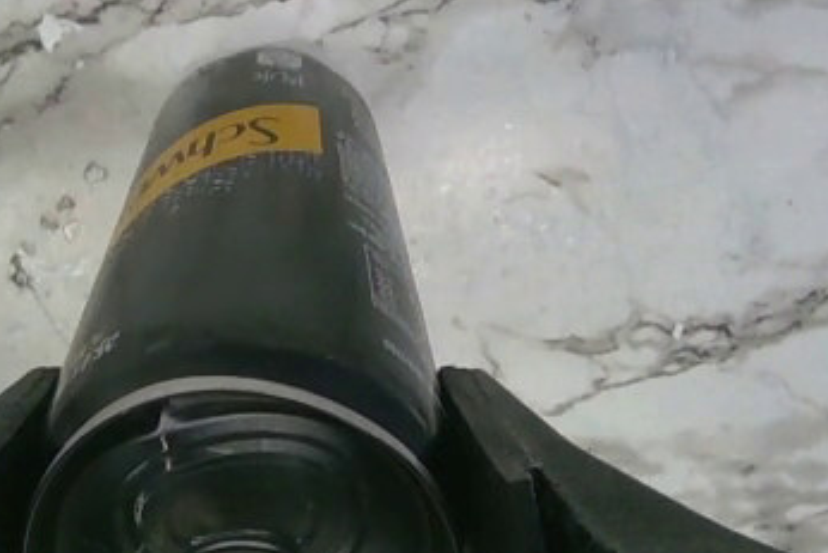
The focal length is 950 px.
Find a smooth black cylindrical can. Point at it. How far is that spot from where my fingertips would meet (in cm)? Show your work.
Where the fingertips would meet: at (255, 383), depth ≈ 14.9 cm
Smooth black cylindrical can: at (242, 551), depth ≈ 10.5 cm
Forward = object depth − fingertip depth = 10.5 − 14.9 = -4.4 cm
Right of the fingertips ≈ 0.1 cm
Down from the fingertips ≈ 1.3 cm
Total distance = √(forward² + right² + down²) = √((-4.4)² + 0.1² + 1.3²) = 4.6 cm
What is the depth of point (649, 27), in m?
0.236
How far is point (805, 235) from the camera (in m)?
0.261
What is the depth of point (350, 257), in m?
0.135
